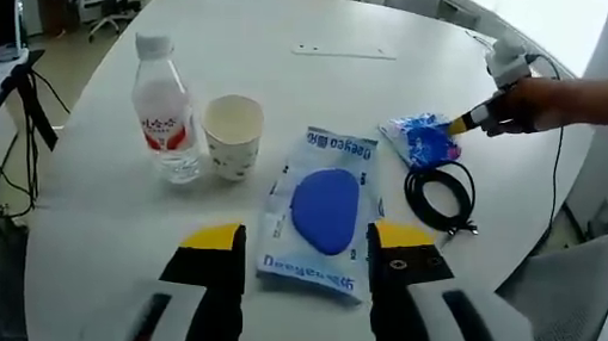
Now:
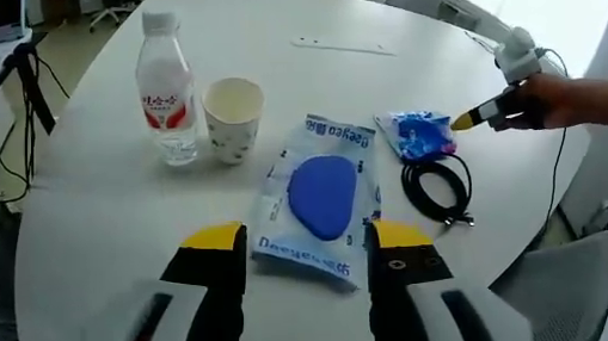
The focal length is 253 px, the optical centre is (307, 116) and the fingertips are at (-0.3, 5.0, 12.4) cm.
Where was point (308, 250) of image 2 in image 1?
[312, 267]
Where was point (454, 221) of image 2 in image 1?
[457, 230]
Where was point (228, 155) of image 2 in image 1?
[230, 173]
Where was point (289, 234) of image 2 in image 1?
[293, 251]
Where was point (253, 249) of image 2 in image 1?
[258, 267]
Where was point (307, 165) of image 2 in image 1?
[310, 179]
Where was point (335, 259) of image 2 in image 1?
[339, 273]
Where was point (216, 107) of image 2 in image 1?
[216, 128]
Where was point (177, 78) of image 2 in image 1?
[174, 100]
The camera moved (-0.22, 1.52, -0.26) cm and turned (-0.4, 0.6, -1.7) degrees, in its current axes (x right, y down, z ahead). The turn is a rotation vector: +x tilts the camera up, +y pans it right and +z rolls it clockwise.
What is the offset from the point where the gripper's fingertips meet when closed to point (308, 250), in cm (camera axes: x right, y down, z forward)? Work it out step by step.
In image 1: (312, 267)
Lens distortion: too large to triangulate
Estimated depth ≈ 20.8 cm
Right of the camera ≈ 0.1 cm
Down from the camera ≈ 12.3 cm
Offset = (right, down, depth) − fingertips = (0.1, 12.3, 20.8) − (-0.3, 5.0, 12.4) = (0.4, 7.3, 8.4) cm
Would closing now pinch that exact spot? no
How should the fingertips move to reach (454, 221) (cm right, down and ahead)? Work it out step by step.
In image 1: (457, 230)
Lens distortion: too large to triangulate
Estimated depth ≈ 26.4 cm
Right of the camera ≈ 18.8 cm
Down from the camera ≈ 13.4 cm
Offset = (right, down, depth) − fingertips = (18.8, 13.4, 26.4) − (-0.3, 5.0, 12.4) = (19.1, 8.4, 14.0) cm
Would closing now pinch that exact spot? no
